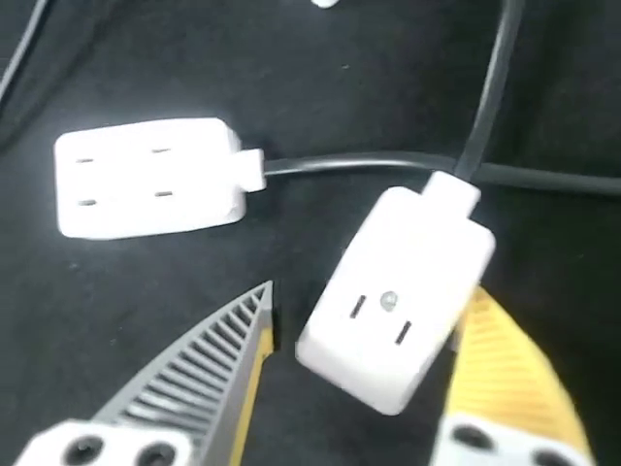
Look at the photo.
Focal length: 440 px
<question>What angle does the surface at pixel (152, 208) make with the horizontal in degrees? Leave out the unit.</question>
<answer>17</answer>
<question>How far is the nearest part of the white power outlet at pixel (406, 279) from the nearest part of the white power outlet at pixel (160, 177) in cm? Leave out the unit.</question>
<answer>3.0</answer>
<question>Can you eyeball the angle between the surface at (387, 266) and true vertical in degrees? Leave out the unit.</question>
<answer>88</answer>
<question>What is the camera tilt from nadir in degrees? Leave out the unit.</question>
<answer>12</answer>
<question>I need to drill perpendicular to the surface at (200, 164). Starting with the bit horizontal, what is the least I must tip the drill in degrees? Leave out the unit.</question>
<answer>63</answer>
